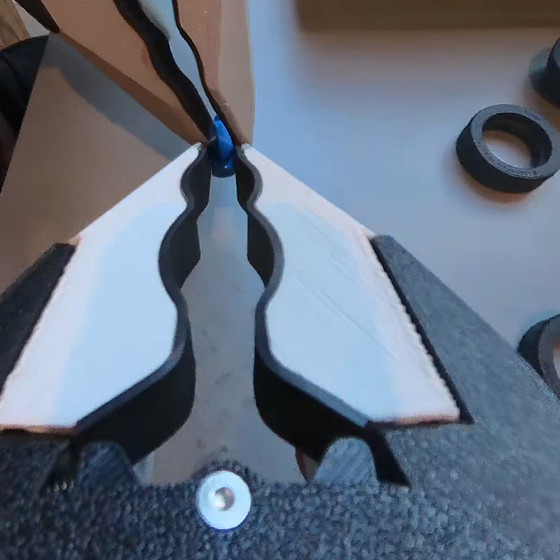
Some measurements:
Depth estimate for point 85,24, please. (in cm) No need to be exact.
12 cm
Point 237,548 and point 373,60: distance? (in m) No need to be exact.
0.25 m
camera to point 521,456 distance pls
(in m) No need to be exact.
0.07 m
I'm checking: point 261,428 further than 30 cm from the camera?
no
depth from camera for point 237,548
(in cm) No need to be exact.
6 cm
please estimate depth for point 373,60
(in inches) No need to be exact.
10 in
